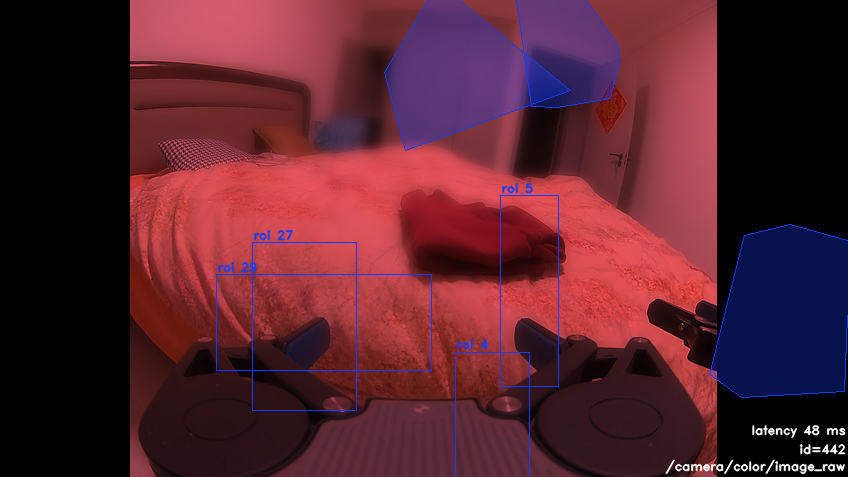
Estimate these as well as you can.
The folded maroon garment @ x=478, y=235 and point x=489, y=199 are 51.3 cm apart.
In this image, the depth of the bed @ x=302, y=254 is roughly 37.0 cm.
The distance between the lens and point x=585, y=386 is 5.9 cm.
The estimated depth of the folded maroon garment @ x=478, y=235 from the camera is 40.4 cm.
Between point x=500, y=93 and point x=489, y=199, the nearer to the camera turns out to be point x=489, y=199.
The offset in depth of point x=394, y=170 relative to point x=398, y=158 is -45.6 cm.
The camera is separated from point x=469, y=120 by 295.1 cm.
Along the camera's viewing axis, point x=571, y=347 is 8.4 cm out.
